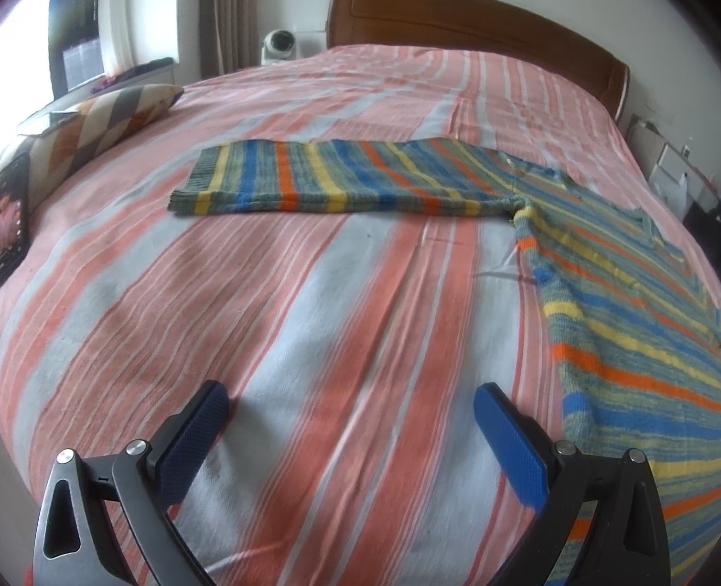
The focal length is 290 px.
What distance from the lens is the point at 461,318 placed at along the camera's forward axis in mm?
127

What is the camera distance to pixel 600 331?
12.3 centimetres

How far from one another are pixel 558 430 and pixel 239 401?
12.7cm

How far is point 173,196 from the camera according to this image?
155 mm

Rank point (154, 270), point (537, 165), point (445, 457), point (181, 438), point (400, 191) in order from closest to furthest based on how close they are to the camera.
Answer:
1. point (181, 438)
2. point (445, 457)
3. point (154, 270)
4. point (400, 191)
5. point (537, 165)

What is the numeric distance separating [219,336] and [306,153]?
171mm

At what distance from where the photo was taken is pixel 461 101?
0.529 m

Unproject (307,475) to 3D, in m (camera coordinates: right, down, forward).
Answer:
(-0.017, 0.059, 0.081)

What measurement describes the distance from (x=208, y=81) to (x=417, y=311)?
786 mm

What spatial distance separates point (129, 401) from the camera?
3.28 inches

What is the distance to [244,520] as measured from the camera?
6.9 cm

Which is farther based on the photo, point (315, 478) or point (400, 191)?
point (400, 191)

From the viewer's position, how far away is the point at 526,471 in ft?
0.206

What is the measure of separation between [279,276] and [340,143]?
164 mm

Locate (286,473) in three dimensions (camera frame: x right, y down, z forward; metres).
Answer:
(-0.024, 0.059, 0.081)

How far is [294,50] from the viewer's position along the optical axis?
1.467 m

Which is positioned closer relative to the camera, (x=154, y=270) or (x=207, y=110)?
(x=154, y=270)

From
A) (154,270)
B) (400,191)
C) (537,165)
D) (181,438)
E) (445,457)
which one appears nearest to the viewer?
(181,438)

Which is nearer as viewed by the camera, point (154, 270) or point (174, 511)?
point (174, 511)

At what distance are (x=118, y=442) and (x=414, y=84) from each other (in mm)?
827

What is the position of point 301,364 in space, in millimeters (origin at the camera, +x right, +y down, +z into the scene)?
(-22, 27, 107)

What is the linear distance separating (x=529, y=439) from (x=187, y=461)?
0.100m

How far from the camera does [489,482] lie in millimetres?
82
